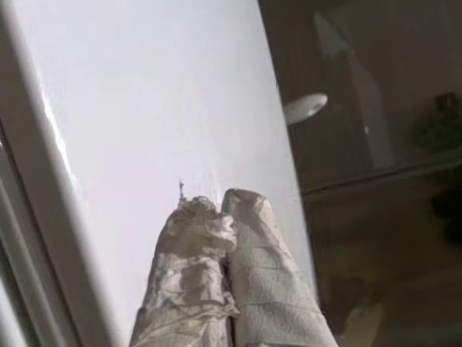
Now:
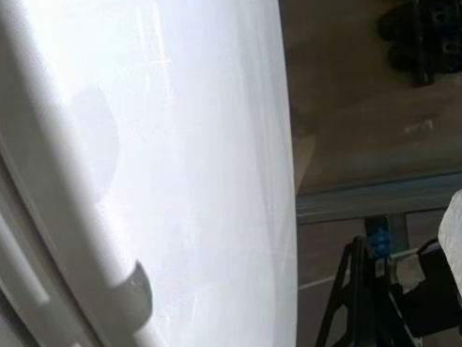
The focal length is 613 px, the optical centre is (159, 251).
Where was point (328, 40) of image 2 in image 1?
[386, 219]
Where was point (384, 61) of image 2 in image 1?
[442, 236]
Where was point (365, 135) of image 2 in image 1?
[431, 305]
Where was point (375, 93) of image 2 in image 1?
[436, 266]
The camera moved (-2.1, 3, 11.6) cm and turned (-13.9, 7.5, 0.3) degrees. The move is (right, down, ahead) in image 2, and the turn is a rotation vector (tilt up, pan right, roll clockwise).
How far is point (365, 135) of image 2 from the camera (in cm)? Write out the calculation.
Same point in image 1: (431, 305)
Lens distortion: small
Without the rotation = (431, 305) rotated by (13.9, -7.5, -0.3) degrees = (341, 155)
Shift in x = 341 - 365 = -24 px
Pixels from centre = 341 - 159 = 182 px
Depth = (focal length * move right - pixels from centre * move ahead) / shift = (613 * (-2.1) - 182 * 11.6) / (-24) = (-1287.3 - 2111.2) / (-24) = -3398.5 / (-24) = 141.6 cm
